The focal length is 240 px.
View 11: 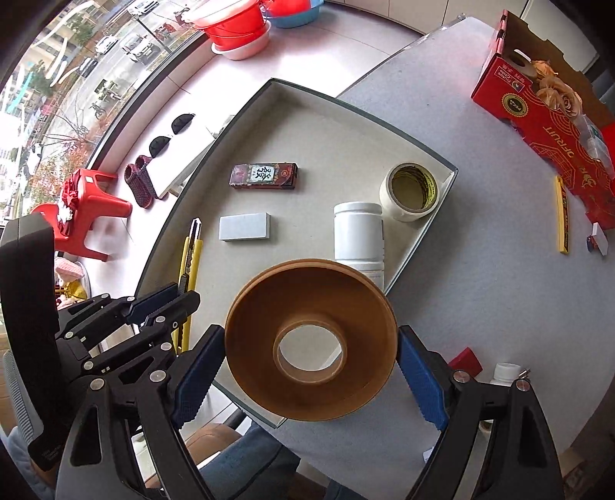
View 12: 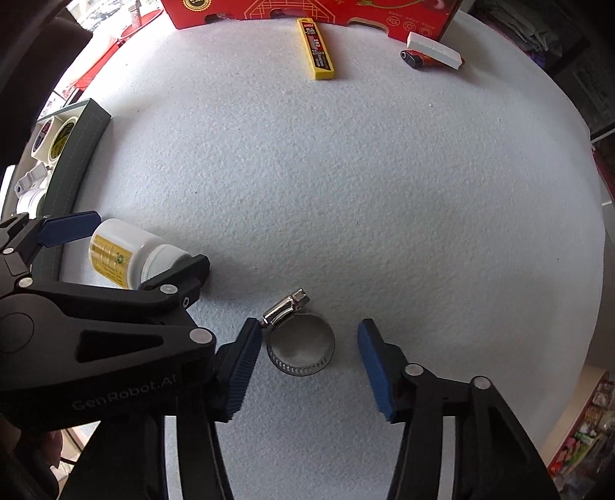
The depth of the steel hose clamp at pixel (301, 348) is 13 centimeters.
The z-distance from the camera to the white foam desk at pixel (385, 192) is 14 centimeters.
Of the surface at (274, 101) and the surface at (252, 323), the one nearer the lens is the surface at (252, 323).
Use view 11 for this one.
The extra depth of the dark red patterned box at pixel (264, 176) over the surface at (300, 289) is 10 centimeters.
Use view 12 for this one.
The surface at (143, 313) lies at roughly 7 centimeters from the camera.
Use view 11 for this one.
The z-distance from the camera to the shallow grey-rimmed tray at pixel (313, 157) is 21 centimeters.
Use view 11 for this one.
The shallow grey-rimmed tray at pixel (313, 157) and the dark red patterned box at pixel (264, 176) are 5 centimeters apart.
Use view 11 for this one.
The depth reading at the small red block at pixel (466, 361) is 18 centimeters.
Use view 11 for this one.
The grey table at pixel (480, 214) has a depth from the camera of 19 centimeters.
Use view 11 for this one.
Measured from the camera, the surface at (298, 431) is 21 centimeters away.
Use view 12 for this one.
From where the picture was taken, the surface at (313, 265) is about 14 centimeters away.
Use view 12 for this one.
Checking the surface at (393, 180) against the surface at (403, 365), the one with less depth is the surface at (403, 365).
